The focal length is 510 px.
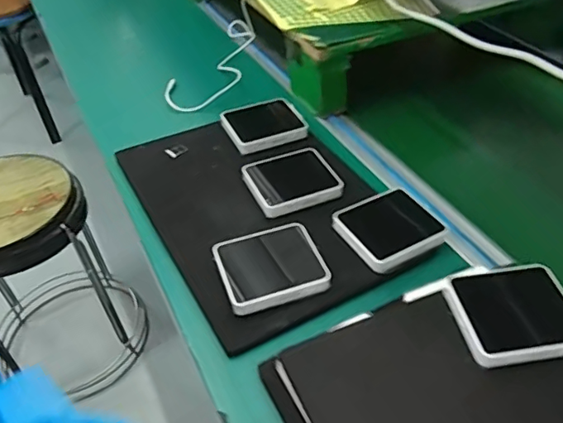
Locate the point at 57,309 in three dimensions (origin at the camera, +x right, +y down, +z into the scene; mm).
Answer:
(-619, 271, 1440)

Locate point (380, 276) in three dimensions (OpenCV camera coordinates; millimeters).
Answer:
(100, 66, 512)

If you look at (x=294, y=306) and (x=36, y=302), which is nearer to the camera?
(x=294, y=306)

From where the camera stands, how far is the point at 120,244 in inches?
59.94

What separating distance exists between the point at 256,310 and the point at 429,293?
0.162 metres

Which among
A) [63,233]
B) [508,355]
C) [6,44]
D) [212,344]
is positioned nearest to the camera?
[508,355]

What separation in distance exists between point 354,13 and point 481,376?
0.548 m

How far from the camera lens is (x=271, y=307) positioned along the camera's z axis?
0.488 meters

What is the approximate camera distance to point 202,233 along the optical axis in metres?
0.567

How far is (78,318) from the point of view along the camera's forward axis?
1424 mm

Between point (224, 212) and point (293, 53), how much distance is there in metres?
0.284

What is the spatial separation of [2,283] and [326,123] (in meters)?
1.003

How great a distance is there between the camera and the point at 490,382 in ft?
1.326

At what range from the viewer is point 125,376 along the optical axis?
1.244 m

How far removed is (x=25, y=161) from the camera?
1.098m

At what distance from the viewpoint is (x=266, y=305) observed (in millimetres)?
485

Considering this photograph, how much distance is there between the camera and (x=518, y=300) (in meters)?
0.594

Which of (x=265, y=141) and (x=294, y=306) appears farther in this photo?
(x=265, y=141)

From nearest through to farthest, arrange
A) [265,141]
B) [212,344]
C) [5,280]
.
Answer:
[212,344] < [265,141] < [5,280]

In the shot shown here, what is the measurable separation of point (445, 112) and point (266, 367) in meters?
0.510

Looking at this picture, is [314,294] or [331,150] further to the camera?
[331,150]

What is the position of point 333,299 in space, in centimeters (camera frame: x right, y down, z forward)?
(5.2, 8.7, 50.3)

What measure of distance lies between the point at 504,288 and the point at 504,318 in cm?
10.5
